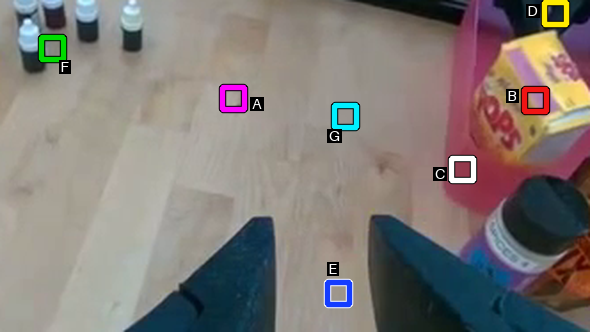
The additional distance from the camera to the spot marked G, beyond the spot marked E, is 4.1 in.
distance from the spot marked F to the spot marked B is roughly 15.2 in
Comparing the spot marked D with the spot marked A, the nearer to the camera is the spot marked D.
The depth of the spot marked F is 19.1 in.
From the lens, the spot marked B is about 15.2 in away.
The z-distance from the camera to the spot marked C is 17.6 in.
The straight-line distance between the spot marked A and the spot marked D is 10.2 in.
